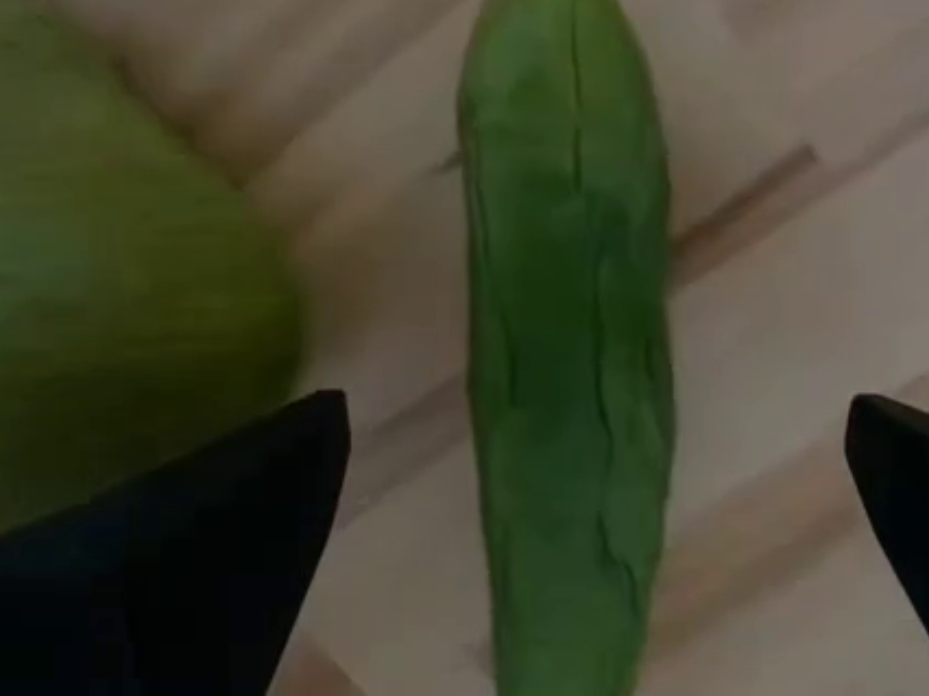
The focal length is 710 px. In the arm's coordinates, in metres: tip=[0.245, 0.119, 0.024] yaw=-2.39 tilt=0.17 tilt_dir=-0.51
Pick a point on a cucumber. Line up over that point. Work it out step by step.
Cucumber: pixel (559, 114)
Spot straight below the gripper: (612, 421)
Error right in the picture ≈ -0.009 m
Error up in the picture ≈ 0.048 m
Picture right, in the arm's axes = (cos(yaw), sin(yaw)) = (cos(-2.39), sin(-2.39)) = (-0.731, -0.683)
Picture up, in the arm's axes = (-sin(yaw), cos(yaw)) = (0.683, -0.731)
Move = error right × picture right + error up × picture up = -0.009 × (-0.731, -0.683) + 0.048 × (0.683, -0.731) = (0.039, -0.029) m
Goal = tip + move = (0.245, 0.119) + (0.039, -0.029) = (0.284, 0.090) m
Length of the move = √(0.039² + (-0.029)²) = 0.049 m
Lined up already (within 0.02 m)? 0.049 ≥ 0.02, so no
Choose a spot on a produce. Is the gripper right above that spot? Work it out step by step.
Produce: pixel (75, 332)
Spot straight below the gripper: (612, 421)
Error right in the picture ≈ -0.076 m
Error up in the picture ≈ 0.018 m
Picture right, in the arm's axes = (cos(yaw), sin(yaw)) = (cos(-2.39), sin(-2.39)) = (-0.731, -0.683)
Picture up, in the arm's axes = (-sin(yaw), cos(yaw)) = (0.683, -0.731)
Move = error right × picture right + error up × picture up = -0.076 × (-0.731, -0.683) + 0.018 × (0.683, -0.731) = (0.068, 0.039) m
Goal = tip + move = (0.245, 0.119) + (0.068, 0.039) = (0.313, 0.158) m
Length of the move = √(0.068² + 0.039²) = 0.078 m
Lined up (within 0.02 m)? 0.078 ≥ 0.02, so no
